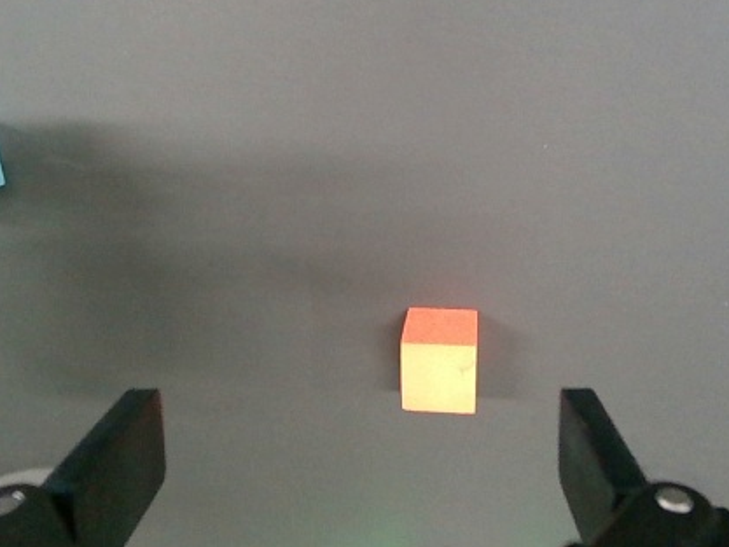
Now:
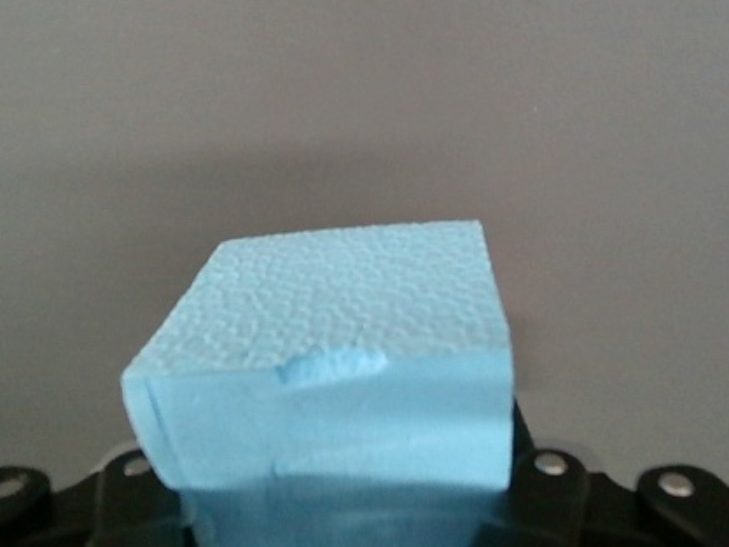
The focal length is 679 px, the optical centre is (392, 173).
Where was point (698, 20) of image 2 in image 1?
[696, 80]
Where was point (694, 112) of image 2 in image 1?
[687, 161]
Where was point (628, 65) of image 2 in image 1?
[631, 114]
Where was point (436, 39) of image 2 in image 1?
[463, 75]
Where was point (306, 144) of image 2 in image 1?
[339, 157]
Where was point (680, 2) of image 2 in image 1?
[682, 64]
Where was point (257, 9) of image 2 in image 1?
[308, 34]
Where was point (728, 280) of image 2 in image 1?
[705, 314]
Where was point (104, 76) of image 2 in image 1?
[165, 79]
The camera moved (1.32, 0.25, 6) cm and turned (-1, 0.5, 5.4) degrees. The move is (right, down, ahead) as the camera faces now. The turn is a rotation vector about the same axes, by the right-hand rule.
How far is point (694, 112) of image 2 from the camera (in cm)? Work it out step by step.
Match in image 1: (687, 161)
Lens distortion: small
With the camera's turn undone = (687, 161) rotated by (1, -0.5, -5.4) degrees = (677, 122)
Disparity in x = 677 − 694 = -17 px
Pixels from centre = 677 − 392 = 285 px
Depth = (focal length × move right − pixels from centre × move ahead) / disparity = (679 × 1.32 − 285 × 6) / (-17) = (896.28 − 1710) / (-17) = -813.72 / (-17) = 47.9 cm
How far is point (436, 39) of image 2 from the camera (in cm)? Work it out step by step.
Match in image 1: (463, 75)
Lens distortion: small
With the camera's turn undone = (463, 75) rotated by (1, -0.5, -5.4) degrees = (447, 57)
Disparity in y = 57 − 39 = 18 px
Pixels from centre = 57 − 173 = -116 px
Depth = (focal length × move down − pixels from centre × move ahead) / disparity = (679 × 0.25 − (-116) × 6) / 18 = (169.75 − (-696)) / 18 = 865.75 / 18 = 48.1 cm
